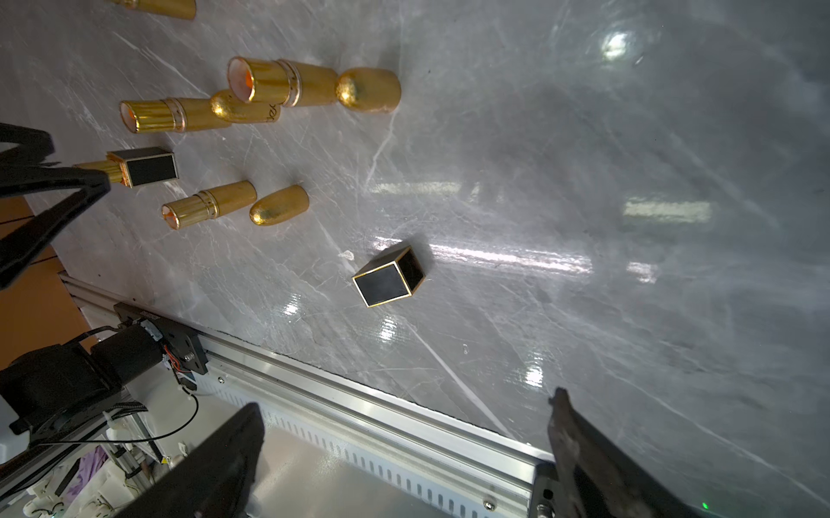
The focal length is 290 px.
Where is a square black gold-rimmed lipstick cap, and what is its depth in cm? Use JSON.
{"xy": [387, 281], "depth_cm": 17.8}
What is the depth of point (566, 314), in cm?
16.1
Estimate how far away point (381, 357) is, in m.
0.241
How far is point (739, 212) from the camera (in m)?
0.115
